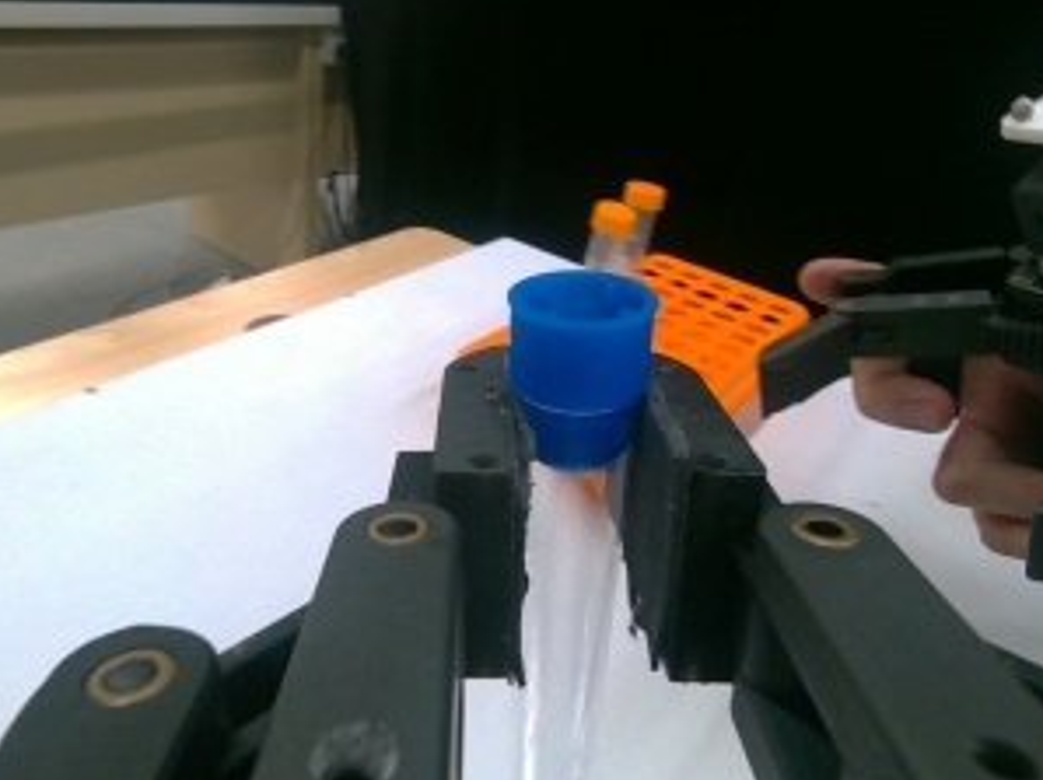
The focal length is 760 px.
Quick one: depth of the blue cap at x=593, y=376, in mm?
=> Estimated at 92 mm.
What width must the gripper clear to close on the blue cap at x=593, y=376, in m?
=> It's about 0.017 m across.
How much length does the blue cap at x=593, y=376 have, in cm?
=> Probably 2.7 cm.
